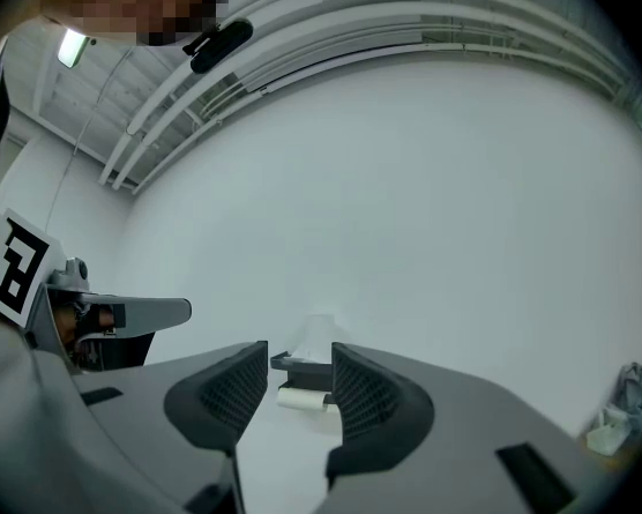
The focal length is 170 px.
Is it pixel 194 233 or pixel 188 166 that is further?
pixel 188 166

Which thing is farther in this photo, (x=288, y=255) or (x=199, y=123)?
(x=199, y=123)

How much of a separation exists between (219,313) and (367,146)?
76.5 centimetres

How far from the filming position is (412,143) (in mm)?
496

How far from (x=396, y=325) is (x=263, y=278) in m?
0.382

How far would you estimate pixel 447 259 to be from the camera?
1.259 feet

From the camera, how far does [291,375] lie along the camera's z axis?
1.204 feet

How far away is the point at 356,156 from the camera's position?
0.543m

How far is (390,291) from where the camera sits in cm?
40.2

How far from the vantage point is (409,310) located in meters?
0.380

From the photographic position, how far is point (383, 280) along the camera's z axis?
414 millimetres

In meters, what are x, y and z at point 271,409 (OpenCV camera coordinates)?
(-0.129, 0.433, 0.387)

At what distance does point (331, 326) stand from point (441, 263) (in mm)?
309

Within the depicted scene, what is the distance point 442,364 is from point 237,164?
1.069 m

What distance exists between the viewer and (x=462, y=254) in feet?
1.231

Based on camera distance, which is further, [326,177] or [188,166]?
[188,166]

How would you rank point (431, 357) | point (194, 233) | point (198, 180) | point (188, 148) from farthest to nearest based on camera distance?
1. point (188, 148)
2. point (198, 180)
3. point (194, 233)
4. point (431, 357)

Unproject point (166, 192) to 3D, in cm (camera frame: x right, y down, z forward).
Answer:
(-113.3, -48.9, 96.7)

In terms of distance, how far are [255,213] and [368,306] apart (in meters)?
0.486

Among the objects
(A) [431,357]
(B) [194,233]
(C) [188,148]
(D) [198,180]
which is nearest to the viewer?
(A) [431,357]

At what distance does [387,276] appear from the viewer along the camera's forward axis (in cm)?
41.4

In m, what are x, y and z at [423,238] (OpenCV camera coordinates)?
(0.259, -0.046, 0.414)

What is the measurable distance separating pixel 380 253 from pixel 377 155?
1.109ft
